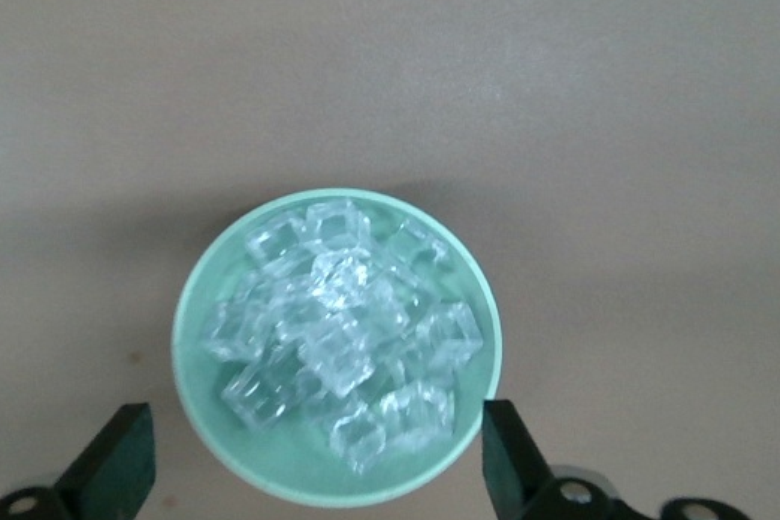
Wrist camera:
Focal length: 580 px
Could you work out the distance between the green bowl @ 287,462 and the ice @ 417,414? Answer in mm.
62

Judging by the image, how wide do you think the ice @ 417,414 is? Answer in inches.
1.3

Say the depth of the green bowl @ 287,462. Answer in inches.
10.1

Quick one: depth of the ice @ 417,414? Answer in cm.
25.3

